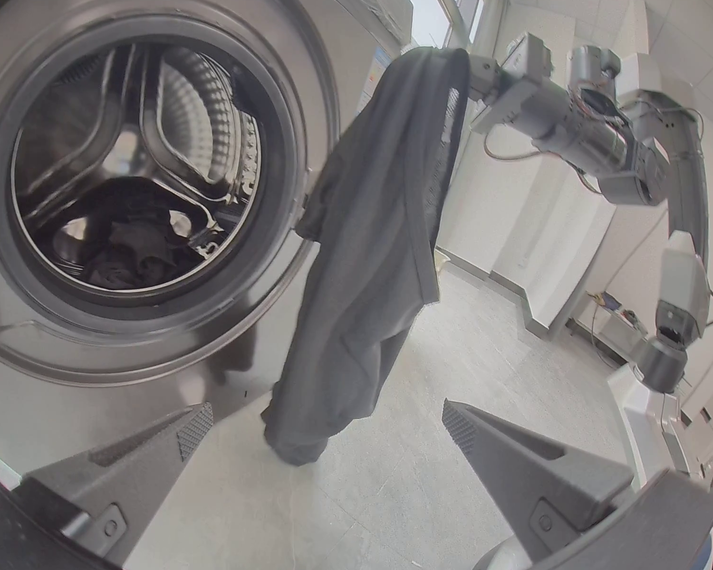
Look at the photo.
Input: The surface at 505,306 from the surface at 220,405, distance?
a: 2071 mm b: 990 mm c: 4331 mm
Output: a
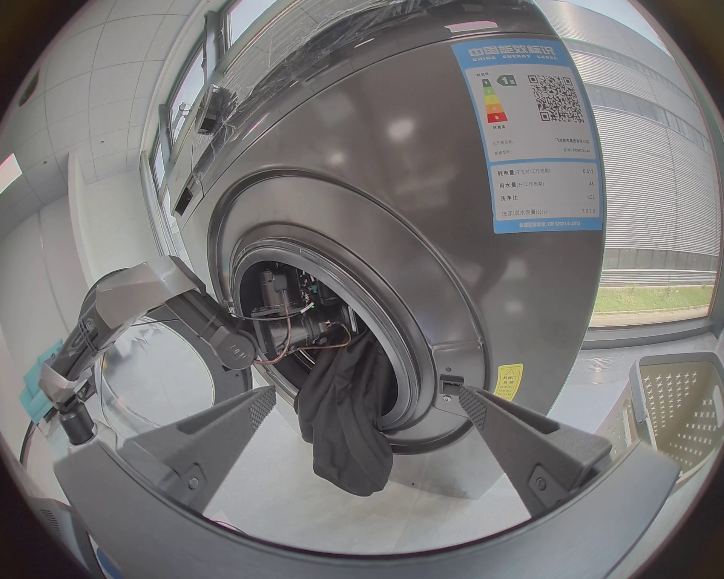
Input: The surface at 317,137 from the surface at 269,426, distance?
a: 873 mm b: 317 mm c: 526 mm
Output: a
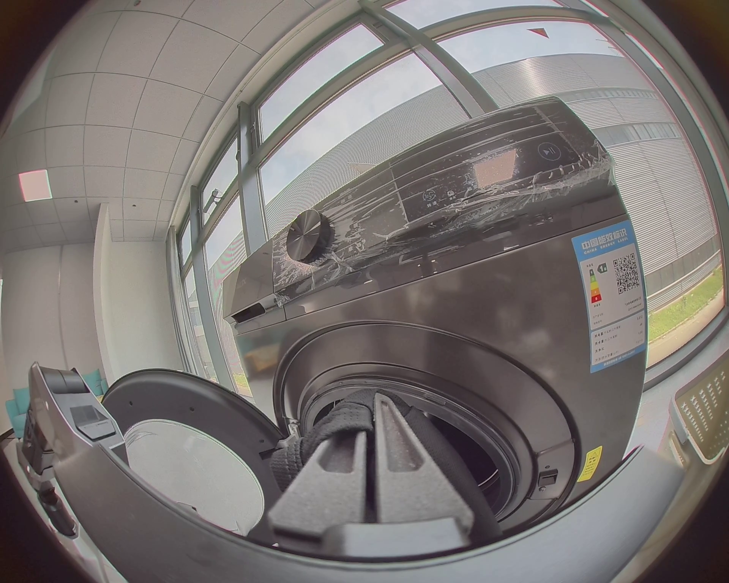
Input: The surface at 307,409 from the surface at 266,149, distance?
a: 3698 mm b: 1748 mm c: 826 mm
Output: b
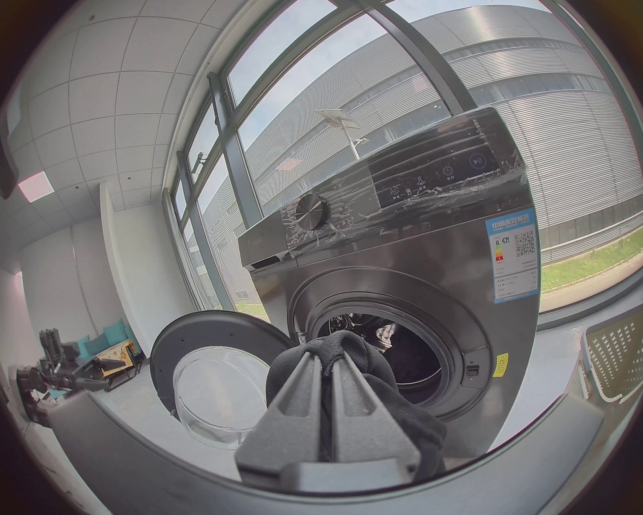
Input: The surface at 443,184 from the surface at 467,367, distance?
a: 447 mm b: 290 mm c: 1059 mm d: 688 mm
Output: b
